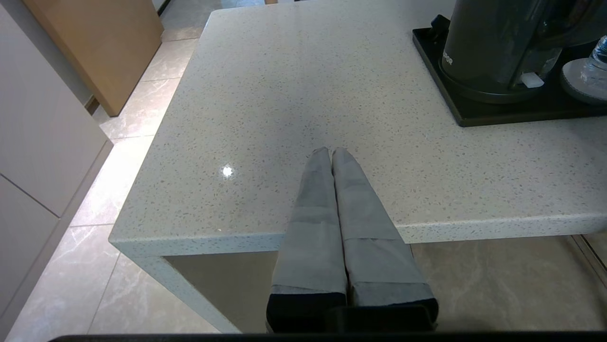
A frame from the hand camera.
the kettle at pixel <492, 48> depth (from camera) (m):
0.36
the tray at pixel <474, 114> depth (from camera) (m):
0.39
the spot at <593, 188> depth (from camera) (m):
0.32
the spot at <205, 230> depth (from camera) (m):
0.33
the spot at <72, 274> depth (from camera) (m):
1.41
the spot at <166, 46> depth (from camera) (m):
2.92
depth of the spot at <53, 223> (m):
1.52
